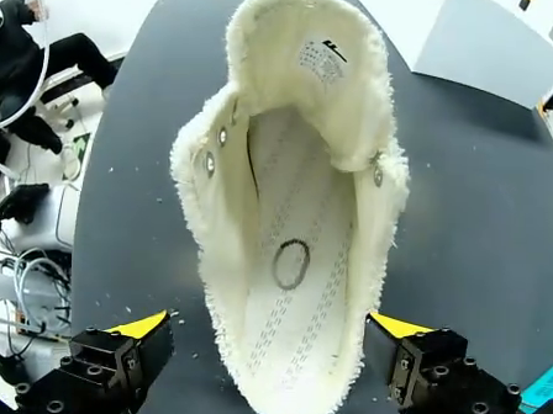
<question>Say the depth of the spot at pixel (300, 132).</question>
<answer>It's roughly 197 millimetres from the lens.</answer>
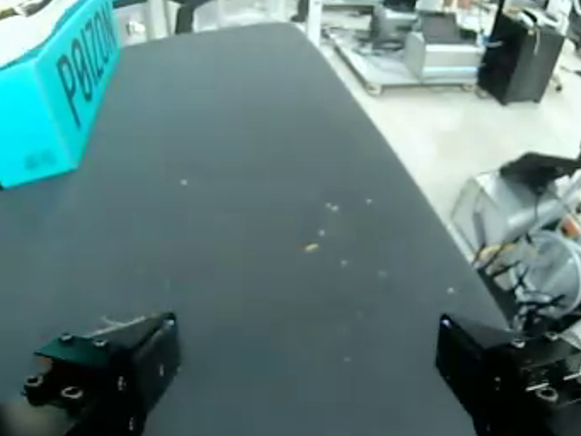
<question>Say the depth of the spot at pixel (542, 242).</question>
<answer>It's roughly 834 millimetres from the lens.</answer>
